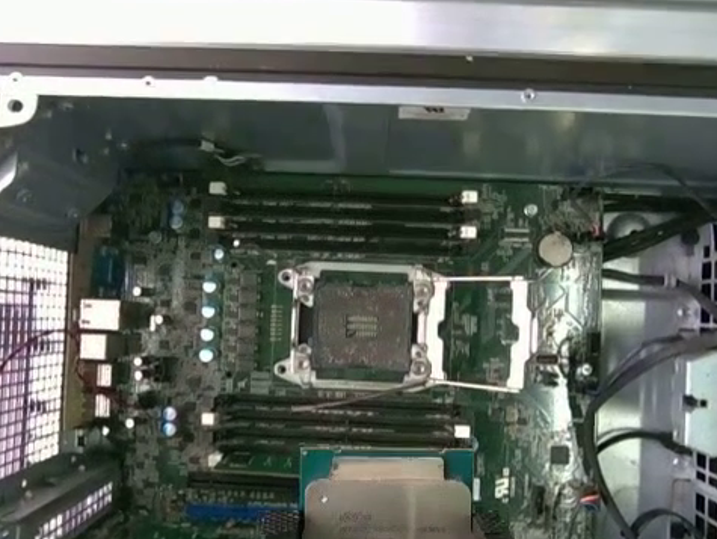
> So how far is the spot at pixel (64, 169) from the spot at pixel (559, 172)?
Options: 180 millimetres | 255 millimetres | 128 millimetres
255 millimetres
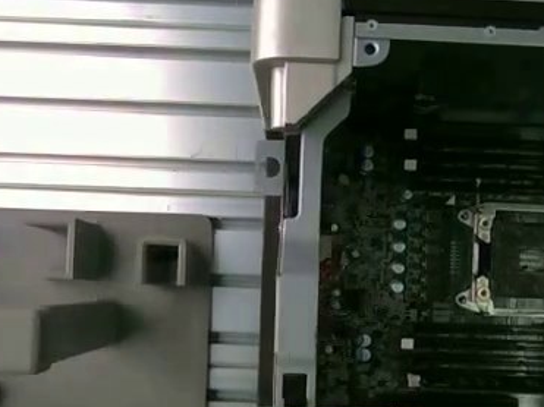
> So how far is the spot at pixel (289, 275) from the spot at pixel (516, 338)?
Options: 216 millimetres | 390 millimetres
216 millimetres
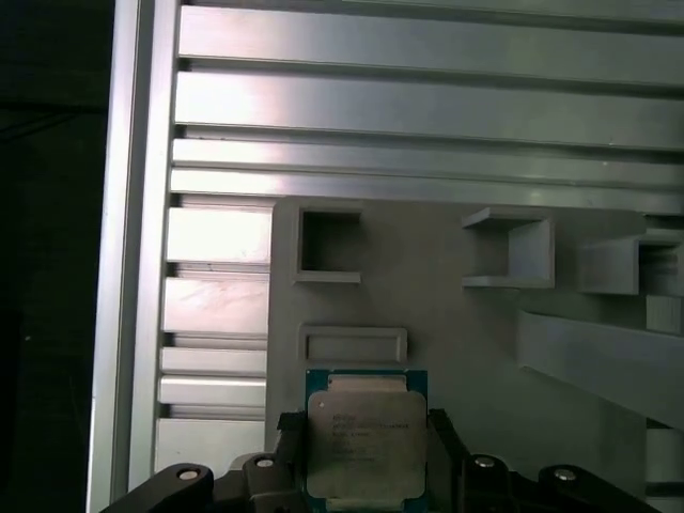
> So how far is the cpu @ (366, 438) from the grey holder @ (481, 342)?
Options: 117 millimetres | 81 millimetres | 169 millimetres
117 millimetres
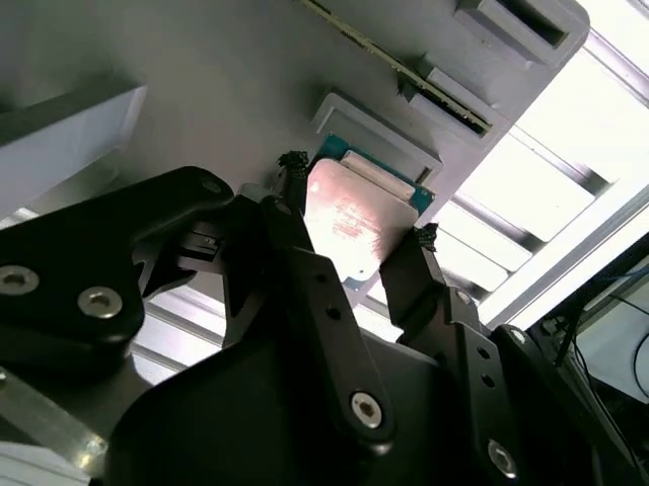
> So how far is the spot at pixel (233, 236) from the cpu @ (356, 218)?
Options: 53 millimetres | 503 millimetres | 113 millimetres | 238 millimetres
53 millimetres
